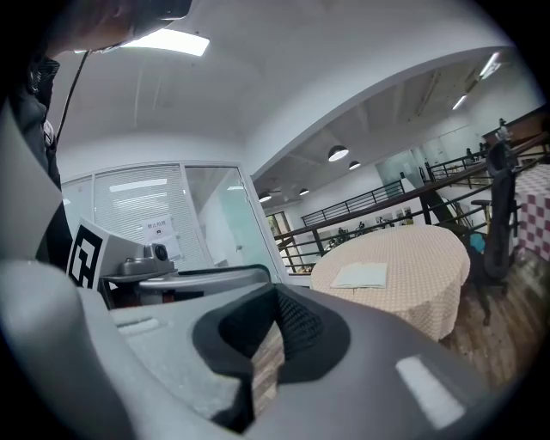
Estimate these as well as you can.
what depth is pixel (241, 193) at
about 7.4 ft
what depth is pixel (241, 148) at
about 7.8 ft
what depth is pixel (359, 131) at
about 16.1 ft
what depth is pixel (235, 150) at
about 7.4 ft
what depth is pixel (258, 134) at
about 7.0 ft
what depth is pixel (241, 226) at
about 6.8 ft
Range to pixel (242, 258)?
about 6.4 ft
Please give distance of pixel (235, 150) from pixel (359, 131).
about 20.3 ft
